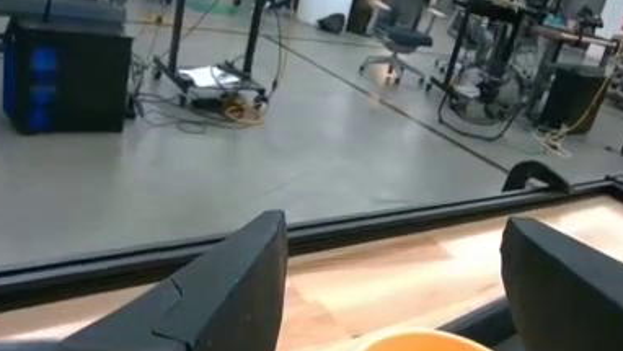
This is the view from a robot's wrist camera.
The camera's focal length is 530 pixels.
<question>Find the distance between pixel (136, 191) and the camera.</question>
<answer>2.22 m</answer>
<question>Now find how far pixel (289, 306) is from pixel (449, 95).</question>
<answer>4.05 m</answer>
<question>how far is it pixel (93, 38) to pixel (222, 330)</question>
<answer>2.60 m</answer>
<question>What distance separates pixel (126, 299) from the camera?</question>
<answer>0.35 m</answer>
